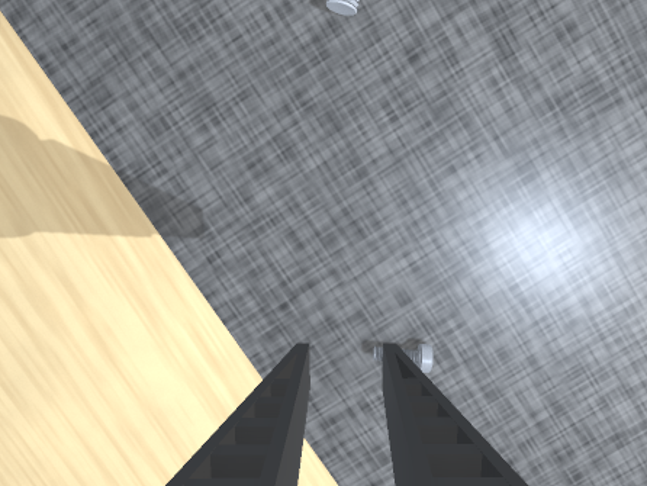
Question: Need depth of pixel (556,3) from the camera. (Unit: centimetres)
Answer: 21 centimetres

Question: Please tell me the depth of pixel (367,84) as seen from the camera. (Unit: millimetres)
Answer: 219 millimetres

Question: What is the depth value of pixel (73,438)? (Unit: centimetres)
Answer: 26 centimetres

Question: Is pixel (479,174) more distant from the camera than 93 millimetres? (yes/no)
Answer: yes

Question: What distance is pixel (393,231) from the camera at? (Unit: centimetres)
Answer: 23 centimetres

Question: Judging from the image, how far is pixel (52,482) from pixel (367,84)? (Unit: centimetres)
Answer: 30 centimetres

